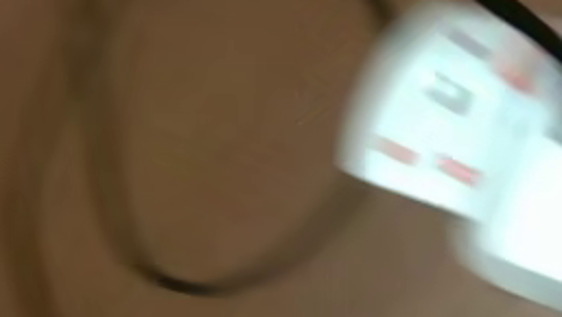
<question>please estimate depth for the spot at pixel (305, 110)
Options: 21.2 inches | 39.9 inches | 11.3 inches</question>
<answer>11.3 inches</answer>
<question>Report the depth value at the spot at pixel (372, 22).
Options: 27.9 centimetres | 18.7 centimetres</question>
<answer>27.9 centimetres</answer>
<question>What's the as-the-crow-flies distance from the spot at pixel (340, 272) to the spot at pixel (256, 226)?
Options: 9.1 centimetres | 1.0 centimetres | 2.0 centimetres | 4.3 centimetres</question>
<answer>4.3 centimetres</answer>
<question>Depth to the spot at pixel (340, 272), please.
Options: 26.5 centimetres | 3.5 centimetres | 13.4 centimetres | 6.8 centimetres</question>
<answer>26.5 centimetres</answer>
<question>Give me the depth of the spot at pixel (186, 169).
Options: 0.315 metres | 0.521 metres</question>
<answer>0.315 metres</answer>
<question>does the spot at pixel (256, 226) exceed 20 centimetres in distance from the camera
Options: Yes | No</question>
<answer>Yes</answer>
